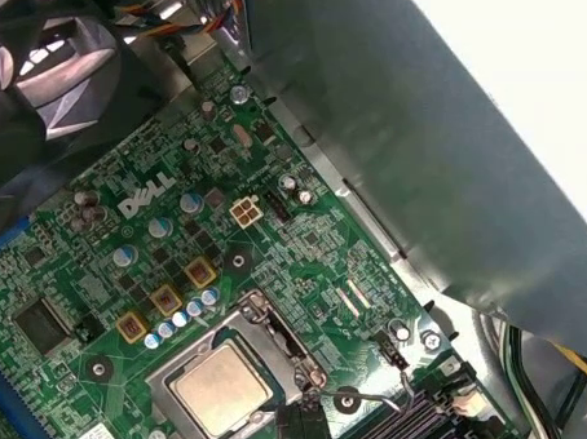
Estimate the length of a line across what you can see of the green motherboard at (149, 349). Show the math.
Actual size ≈ 15.9 cm
Edges: (42, 426), (346, 209)
Size in pixels = √((346 − 42)² + (426 − 209)²) = 374 px
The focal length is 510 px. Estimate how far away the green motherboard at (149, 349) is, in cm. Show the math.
Distance from the camera = focal length × actual size ÷ size in pixels = 510 × 15.9 ÷ 374 = 21.7 cm
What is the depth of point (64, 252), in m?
0.217
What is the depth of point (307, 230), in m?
0.218
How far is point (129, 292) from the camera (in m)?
0.217
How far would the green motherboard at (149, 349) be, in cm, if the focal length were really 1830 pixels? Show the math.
Distance from the camera = focal length × actual size ÷ size in pixels = 1830 × 15.9 ÷ 374 = 77.8 cm
